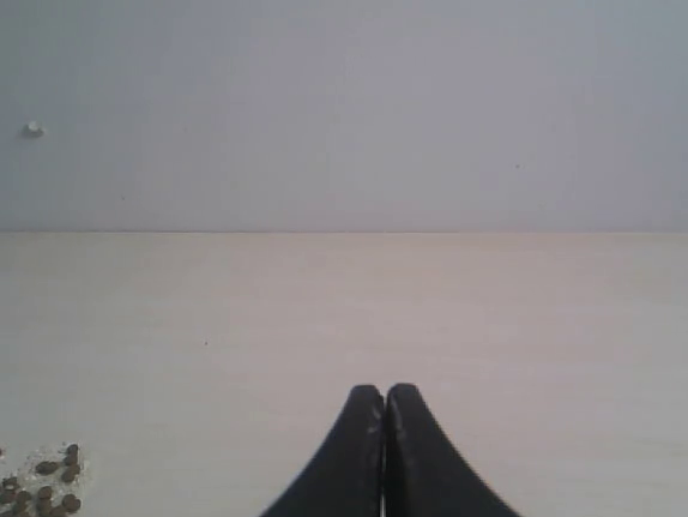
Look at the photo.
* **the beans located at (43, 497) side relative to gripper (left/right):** left
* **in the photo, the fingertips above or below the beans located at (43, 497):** above
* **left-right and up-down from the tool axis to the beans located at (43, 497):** left: 20 cm, down: 19 cm
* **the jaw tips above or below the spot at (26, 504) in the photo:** above
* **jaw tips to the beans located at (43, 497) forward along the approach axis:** 19 cm
